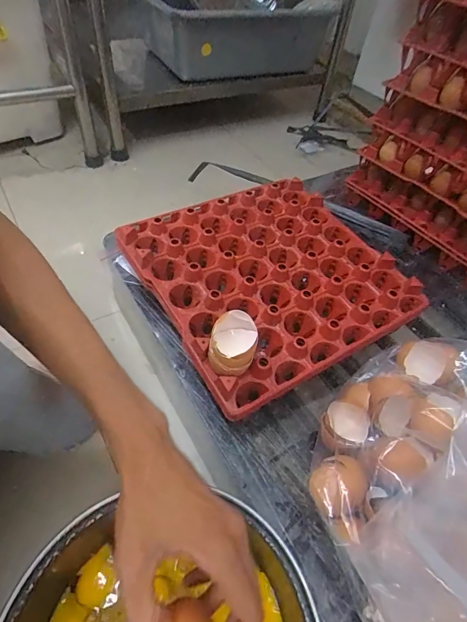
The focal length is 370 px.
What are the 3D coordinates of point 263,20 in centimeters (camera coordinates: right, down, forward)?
(6.4, -60.8, 77.5)

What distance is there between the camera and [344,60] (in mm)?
1110

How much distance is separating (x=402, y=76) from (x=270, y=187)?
0.713ft

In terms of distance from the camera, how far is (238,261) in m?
0.46

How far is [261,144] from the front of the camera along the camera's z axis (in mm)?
1033

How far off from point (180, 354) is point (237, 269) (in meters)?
0.12

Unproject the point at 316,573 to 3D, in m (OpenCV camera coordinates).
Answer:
(0.069, 0.217, 0.306)

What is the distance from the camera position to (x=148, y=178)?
90.2 cm

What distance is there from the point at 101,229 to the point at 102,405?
72.6 cm

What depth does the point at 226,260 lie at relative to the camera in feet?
1.47

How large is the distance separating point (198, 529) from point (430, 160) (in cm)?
52.5

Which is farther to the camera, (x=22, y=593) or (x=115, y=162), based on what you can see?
(x=115, y=162)

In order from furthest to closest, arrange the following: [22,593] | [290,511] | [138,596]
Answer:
[290,511] → [22,593] → [138,596]

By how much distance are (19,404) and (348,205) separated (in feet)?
1.86

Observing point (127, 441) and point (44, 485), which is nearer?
point (127, 441)

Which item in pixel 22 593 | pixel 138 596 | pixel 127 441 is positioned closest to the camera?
pixel 138 596

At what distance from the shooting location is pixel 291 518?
1.083 feet

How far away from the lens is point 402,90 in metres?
0.50

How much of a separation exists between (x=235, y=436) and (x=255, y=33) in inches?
33.25

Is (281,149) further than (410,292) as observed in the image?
Yes

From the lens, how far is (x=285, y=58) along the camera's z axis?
88.8 centimetres

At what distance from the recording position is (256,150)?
3.337ft

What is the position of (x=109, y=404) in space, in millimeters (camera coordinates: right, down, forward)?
(-83, 63, 249)
